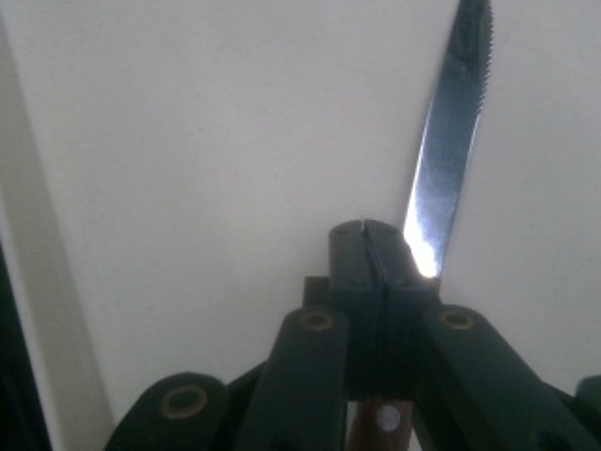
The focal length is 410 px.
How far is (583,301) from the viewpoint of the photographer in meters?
0.114

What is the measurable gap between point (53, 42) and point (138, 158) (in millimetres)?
50

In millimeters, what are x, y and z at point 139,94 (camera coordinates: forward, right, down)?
(132, -51, -41)

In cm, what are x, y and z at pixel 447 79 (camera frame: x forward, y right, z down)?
(12.8, 4.7, -4.7)

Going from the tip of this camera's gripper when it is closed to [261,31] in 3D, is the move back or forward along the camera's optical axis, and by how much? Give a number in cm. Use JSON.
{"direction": "forward", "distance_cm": 2.2}

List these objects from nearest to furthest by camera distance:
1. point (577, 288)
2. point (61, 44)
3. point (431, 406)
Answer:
point (431, 406), point (577, 288), point (61, 44)

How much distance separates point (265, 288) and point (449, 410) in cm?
7.0

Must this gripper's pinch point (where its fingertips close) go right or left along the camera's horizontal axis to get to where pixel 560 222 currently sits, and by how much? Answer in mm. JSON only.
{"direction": "right", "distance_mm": 63}

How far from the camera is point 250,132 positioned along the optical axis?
0.421 ft

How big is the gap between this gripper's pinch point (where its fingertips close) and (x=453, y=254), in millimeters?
31

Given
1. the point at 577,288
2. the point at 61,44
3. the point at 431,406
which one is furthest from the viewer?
the point at 61,44

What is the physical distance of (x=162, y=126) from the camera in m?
0.130

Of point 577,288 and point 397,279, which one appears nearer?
point 397,279

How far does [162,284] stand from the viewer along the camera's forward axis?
122 millimetres

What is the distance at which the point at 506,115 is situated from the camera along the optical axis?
0.125m

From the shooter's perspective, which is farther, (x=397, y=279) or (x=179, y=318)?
(x=179, y=318)

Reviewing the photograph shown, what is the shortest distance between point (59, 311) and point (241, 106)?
7.9 cm

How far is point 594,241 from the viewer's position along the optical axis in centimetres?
11.7

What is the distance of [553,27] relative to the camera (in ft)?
0.426

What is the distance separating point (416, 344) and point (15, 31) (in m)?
0.156

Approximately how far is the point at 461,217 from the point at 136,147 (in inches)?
4.01

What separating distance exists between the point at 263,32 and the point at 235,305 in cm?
8.8

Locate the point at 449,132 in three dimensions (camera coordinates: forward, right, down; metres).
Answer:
(0.125, 0.047, -0.029)

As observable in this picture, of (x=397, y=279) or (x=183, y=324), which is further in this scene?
(x=183, y=324)

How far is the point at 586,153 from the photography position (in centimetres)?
12.2

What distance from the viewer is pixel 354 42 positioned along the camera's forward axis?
132 millimetres

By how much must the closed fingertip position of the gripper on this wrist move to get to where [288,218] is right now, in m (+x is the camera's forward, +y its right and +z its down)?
(0.011, -0.019, -0.008)
